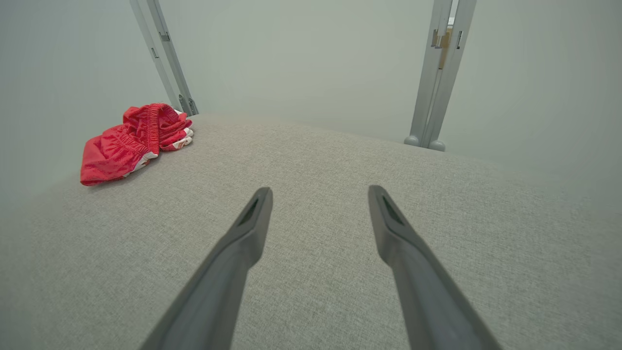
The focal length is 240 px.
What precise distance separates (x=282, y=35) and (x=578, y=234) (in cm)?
76.2

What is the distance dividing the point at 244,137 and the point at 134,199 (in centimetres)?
19.9

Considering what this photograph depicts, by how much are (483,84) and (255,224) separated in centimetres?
64.2

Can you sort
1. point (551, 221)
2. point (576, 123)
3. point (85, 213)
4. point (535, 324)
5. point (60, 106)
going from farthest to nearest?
point (60, 106) → point (576, 123) → point (85, 213) → point (551, 221) → point (535, 324)

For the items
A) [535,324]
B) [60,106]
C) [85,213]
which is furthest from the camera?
[60,106]

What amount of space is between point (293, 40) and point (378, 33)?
25.2 cm

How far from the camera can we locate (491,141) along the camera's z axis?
583mm

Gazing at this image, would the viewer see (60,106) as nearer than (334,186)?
No

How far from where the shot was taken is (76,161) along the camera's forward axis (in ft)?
2.45

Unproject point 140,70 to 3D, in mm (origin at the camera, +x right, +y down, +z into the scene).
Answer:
(-616, -371, 852)

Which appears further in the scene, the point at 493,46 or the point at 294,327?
the point at 493,46

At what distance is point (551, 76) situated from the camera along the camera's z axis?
462 millimetres

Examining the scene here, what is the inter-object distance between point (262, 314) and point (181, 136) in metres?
0.35

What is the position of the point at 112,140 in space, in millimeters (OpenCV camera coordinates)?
(-334, -55, 396)

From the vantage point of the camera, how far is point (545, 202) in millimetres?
271

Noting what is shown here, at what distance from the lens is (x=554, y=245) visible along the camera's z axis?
0.721 ft

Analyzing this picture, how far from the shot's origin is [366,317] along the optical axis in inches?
7.23

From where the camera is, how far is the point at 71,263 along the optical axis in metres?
0.26

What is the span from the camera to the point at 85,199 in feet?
1.11

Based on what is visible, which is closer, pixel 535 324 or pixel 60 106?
pixel 535 324

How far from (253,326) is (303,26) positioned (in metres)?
0.71

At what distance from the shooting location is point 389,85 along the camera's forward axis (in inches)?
25.02

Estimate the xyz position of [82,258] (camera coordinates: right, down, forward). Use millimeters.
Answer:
(-254, 95, 257)
